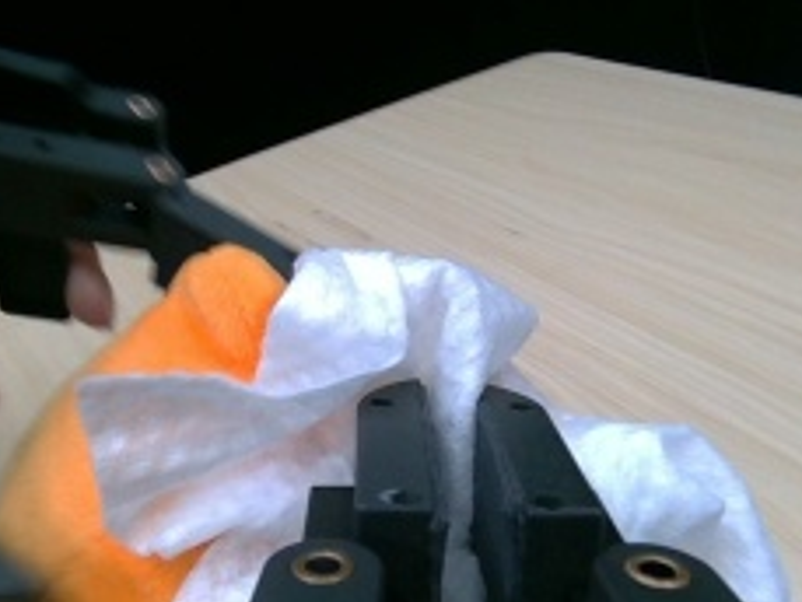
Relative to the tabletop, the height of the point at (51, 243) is 4.9 inches.
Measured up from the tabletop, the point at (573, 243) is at 0.0 inches.
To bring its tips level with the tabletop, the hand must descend 4.5 inches.
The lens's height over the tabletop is 7.5 inches.
